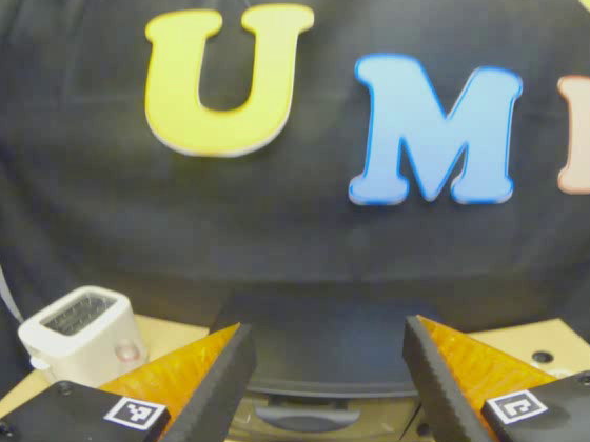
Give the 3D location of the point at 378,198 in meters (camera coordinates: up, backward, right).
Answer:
(0.045, -0.595, 0.151)

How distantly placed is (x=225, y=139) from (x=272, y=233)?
216 millimetres

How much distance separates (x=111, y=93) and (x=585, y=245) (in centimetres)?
116.1

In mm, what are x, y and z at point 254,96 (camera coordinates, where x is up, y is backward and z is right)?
(248, -555, -75)

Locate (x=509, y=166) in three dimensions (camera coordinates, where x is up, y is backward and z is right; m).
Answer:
(0.110, -0.565, 0.426)

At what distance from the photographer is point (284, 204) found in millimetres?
618

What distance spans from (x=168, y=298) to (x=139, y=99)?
1.578ft

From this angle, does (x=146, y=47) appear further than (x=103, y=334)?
Yes

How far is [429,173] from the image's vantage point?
1.880 feet

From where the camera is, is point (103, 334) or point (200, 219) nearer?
point (103, 334)

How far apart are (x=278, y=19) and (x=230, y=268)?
1.817 ft

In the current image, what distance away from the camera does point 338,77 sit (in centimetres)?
53.4

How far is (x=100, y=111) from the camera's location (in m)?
0.58

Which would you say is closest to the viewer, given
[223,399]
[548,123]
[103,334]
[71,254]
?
[223,399]

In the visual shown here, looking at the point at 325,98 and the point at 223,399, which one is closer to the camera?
the point at 223,399

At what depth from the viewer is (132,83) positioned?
22.03 inches

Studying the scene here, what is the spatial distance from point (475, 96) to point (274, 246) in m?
0.51

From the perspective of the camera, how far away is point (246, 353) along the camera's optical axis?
145mm

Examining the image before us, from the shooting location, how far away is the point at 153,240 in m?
0.66

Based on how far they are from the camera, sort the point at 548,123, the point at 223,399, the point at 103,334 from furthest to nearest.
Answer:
1. the point at 548,123
2. the point at 103,334
3. the point at 223,399

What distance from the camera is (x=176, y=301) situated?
2.305 feet

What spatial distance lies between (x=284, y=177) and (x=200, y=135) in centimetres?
17.9

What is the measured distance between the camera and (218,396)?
0.333ft
